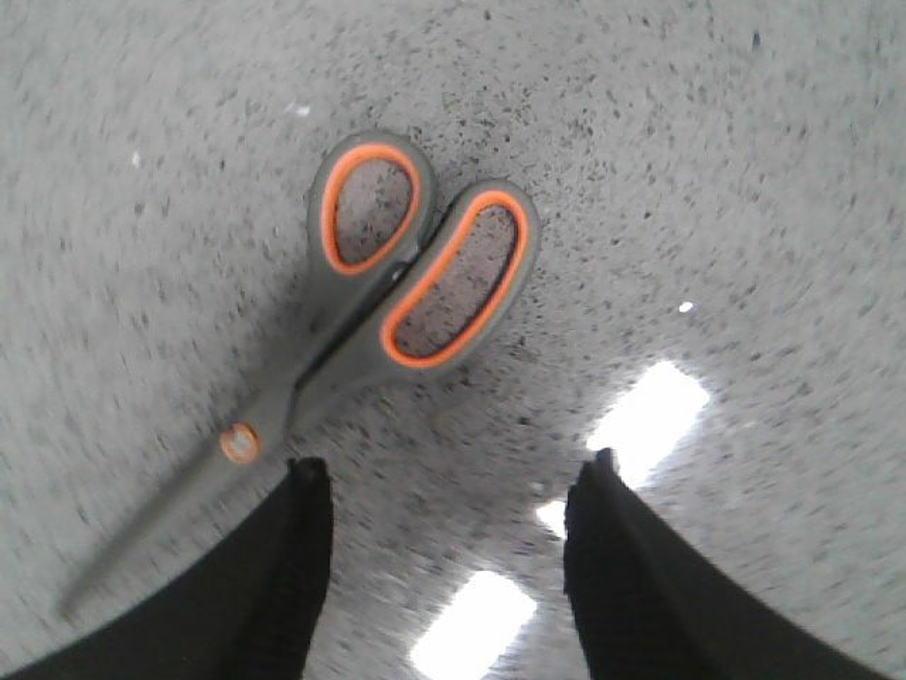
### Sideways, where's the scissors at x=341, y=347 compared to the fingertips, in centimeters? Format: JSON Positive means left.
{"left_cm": 3.5}

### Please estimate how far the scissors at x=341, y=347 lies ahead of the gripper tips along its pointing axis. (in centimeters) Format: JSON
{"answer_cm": 11.2}

